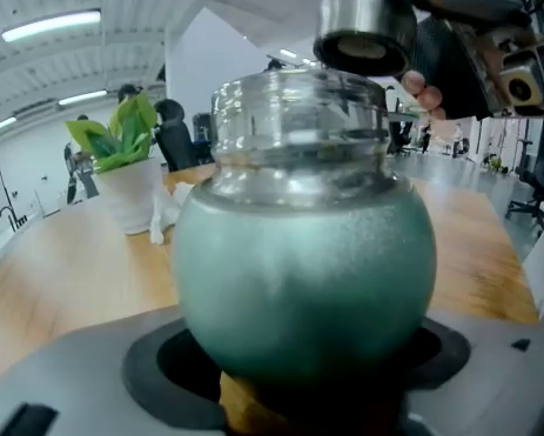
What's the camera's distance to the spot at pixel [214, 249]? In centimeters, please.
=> 6.6 centimeters
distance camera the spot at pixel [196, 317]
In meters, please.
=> 0.074 meters
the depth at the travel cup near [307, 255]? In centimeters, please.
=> 5.7 centimeters
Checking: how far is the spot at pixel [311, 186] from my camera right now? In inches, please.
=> 2.6 inches
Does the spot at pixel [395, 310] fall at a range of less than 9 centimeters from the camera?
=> yes
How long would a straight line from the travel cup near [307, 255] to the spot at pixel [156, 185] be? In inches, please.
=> 10.5 inches
